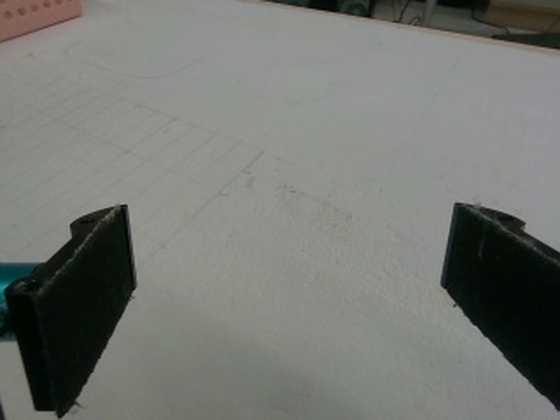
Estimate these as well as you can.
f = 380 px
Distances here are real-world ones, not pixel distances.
Input: How far is pixel (179,135) from pixel (475,240)? A rough figure will do.
Output: 213 mm
Input: How far is pixel (179,135) from where the picture was taken? A rough figure will do.
Output: 260 mm
Input: Does pixel (422,207) or pixel (359,44) sit farther from the camera?
Output: pixel (359,44)
Input: Estimate the true distance between pixel (384,315) and pixel (422,207). A rough figure will do.
Output: 75 mm
Input: What's the 3D distance pixel (436,350) to pixel (160,378)? A rough figure will do.
Output: 108 mm
Input: Say the depth of pixel (436,350). A rough figure will do.
Output: 154 mm
